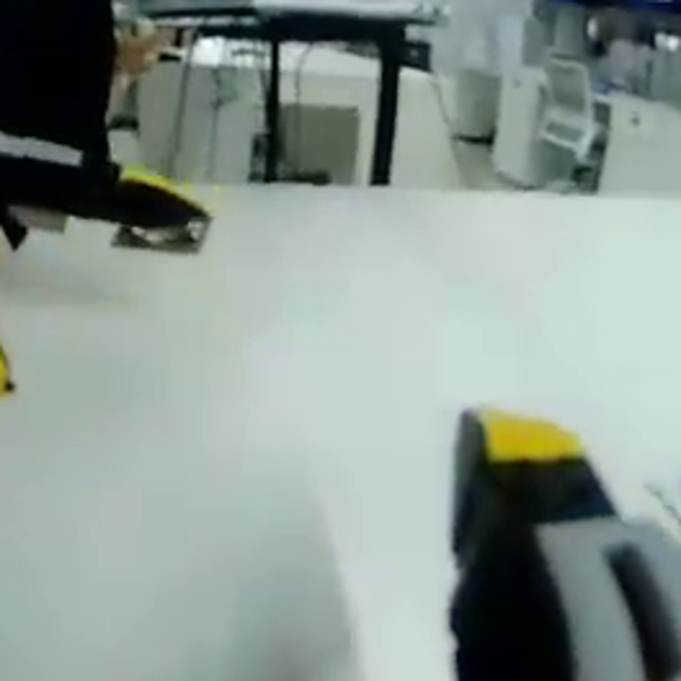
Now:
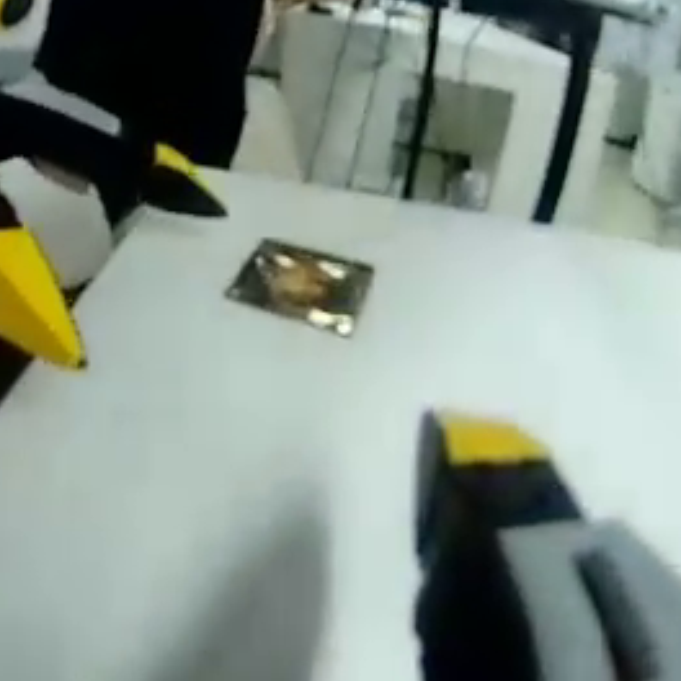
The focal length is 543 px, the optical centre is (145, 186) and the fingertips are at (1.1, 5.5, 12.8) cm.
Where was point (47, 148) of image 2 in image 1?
[11, 193]
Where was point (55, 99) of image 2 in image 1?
[12, 145]
